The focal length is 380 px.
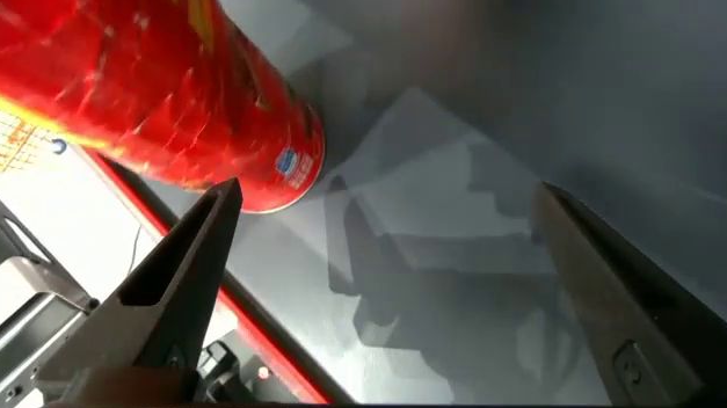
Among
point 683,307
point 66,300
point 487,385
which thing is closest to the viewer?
point 683,307

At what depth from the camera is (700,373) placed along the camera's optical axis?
0.064 meters

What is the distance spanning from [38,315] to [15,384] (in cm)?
6.3

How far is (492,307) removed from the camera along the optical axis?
0.187 meters

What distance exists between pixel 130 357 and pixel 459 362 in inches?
6.39

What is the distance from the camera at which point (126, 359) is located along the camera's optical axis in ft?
0.217

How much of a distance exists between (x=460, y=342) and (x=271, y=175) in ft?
0.408

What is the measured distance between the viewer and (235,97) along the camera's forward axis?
128 millimetres

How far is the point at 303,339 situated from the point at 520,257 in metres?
0.120

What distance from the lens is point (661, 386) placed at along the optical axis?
71 millimetres

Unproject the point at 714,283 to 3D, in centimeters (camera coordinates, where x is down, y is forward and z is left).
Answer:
(3.6, 17.2, -15.9)

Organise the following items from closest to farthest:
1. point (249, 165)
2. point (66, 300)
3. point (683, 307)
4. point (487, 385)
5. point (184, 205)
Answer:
point (683, 307) → point (249, 165) → point (487, 385) → point (184, 205) → point (66, 300)

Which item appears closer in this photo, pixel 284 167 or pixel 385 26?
pixel 284 167

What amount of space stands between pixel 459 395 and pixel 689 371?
143 millimetres

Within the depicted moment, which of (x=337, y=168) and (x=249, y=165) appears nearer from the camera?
(x=249, y=165)

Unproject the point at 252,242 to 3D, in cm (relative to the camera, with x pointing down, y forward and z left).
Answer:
(2.2, 22.0, 6.5)

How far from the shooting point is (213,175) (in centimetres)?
14.3

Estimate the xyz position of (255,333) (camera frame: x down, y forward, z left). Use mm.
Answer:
(71, 208, 59)

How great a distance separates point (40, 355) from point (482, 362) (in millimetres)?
419

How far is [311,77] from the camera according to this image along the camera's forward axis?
220mm

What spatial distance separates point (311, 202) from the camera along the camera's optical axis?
0.219 metres

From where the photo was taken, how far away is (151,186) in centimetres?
23.4
